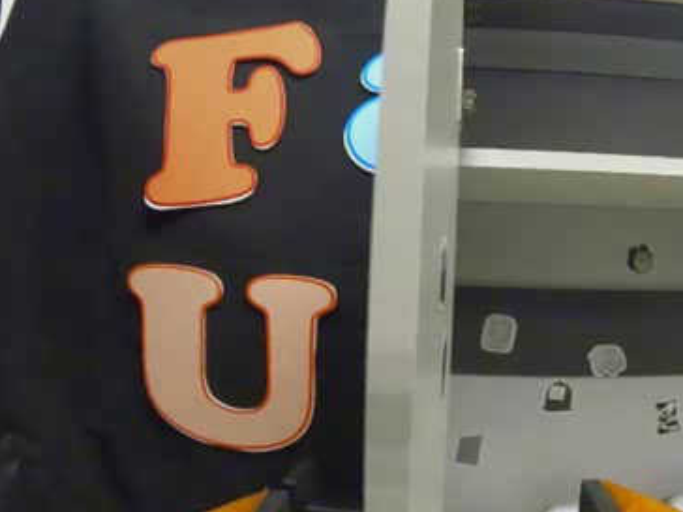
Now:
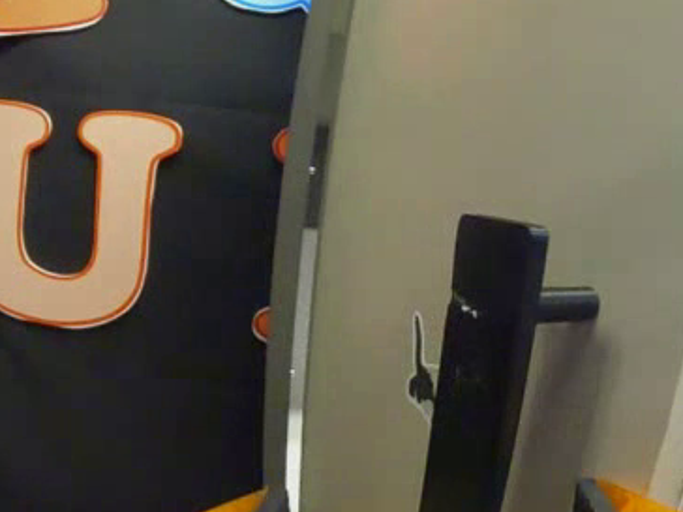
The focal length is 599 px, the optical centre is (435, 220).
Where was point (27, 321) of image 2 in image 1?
[213, 445]
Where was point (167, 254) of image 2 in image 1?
[330, 392]
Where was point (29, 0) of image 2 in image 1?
[187, 176]
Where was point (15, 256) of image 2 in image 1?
[200, 393]
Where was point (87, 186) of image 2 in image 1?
[257, 338]
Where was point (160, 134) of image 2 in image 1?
[317, 294]
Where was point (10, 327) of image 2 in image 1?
[198, 449]
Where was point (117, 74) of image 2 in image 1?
[273, 241]
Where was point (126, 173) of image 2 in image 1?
[290, 327]
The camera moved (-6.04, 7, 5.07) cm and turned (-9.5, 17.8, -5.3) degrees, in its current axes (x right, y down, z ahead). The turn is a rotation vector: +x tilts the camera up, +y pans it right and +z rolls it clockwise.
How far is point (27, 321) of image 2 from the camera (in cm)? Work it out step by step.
In image 1: (213, 445)
Lens distortion: too large to triangulate
Depth ≈ 61.1 cm
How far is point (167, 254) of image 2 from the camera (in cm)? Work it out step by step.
In image 1: (330, 392)
Lens distortion: too large to triangulate
Depth ≈ 66.4 cm
